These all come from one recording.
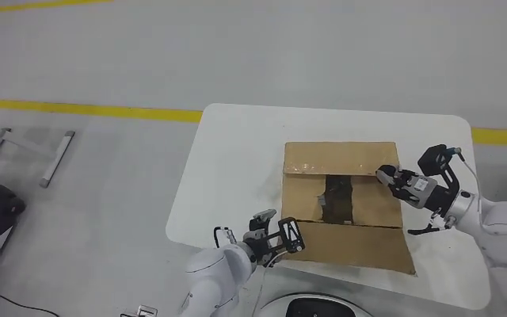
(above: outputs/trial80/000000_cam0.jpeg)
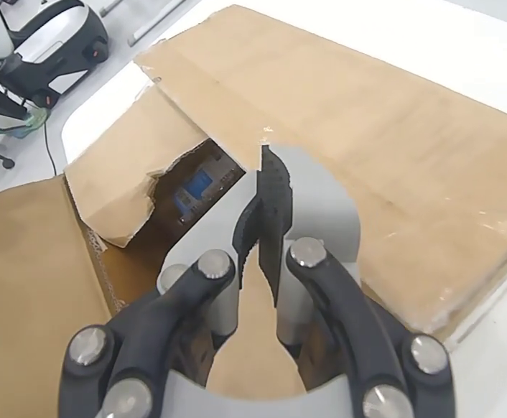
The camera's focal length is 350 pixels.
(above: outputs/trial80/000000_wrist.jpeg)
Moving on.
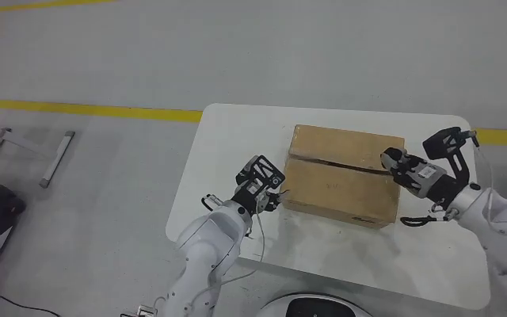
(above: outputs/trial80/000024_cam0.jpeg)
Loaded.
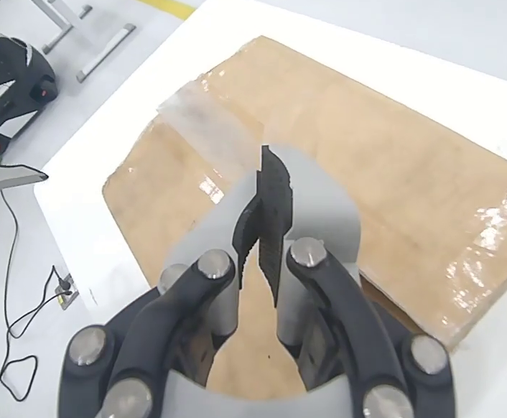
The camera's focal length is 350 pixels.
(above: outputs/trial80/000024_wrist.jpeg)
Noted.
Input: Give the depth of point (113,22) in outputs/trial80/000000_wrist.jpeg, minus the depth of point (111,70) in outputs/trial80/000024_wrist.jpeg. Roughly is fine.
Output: 335 mm
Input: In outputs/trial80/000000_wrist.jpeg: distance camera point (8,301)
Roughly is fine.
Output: 246 mm
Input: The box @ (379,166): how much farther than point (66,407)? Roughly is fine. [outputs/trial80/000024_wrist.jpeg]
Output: 176 mm
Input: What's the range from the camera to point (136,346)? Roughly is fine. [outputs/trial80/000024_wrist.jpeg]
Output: 71 mm
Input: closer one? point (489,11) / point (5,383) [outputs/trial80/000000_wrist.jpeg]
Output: point (5,383)
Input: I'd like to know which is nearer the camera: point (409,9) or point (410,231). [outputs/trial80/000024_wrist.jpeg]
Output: point (410,231)
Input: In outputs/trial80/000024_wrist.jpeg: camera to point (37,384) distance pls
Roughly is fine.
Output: 1284 mm
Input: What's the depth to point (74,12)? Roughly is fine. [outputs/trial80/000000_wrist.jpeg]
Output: 1900 mm
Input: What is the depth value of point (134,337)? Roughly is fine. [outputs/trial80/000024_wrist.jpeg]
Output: 73 mm
